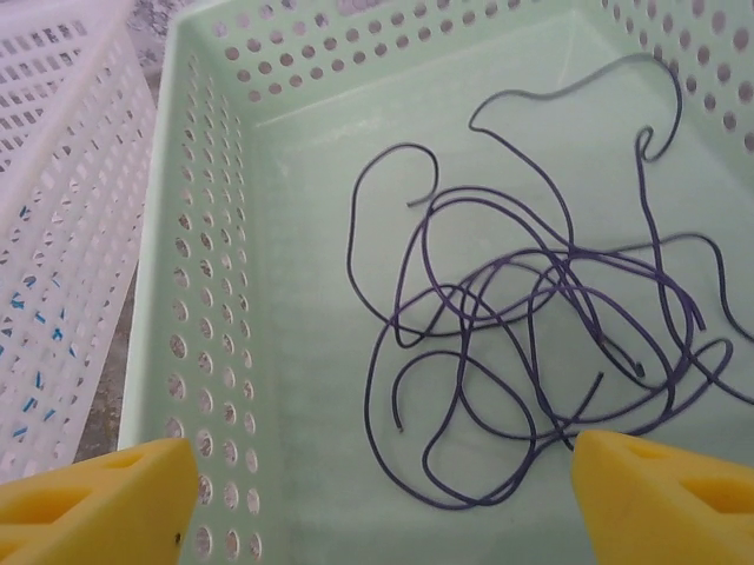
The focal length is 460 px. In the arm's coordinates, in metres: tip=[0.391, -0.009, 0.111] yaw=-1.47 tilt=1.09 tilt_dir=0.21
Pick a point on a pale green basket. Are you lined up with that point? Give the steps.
Pale green basket: at (284, 93)
Going straight down, the gripper lands at: (437, 527)
Offset right in the image ~ -0.075 m
Offset up in the image ~ 0.261 m
Image right, in the arm's axes = (cos(yaw), sin(yaw)) = (cos(-1.47), sin(-1.47)) = (0.101, -0.995)
Image up, in the arm's axes = (-sin(yaw), cos(yaw)) = (0.995, 0.101)
Move = offset right * image right + offset up * image up = -0.075 * (0.101, -0.995) + 0.261 * (0.995, 0.101) = (0.252, 0.101) m
New position = tip + move = (0.391, -0.009) + (0.252, 0.101) = (0.643, 0.092) m
Length of the move = sqrt(0.252**2 + 0.101**2) = 0.271 m
Lined up (within 0.02 m)? 0.271 >= 0.02, so no
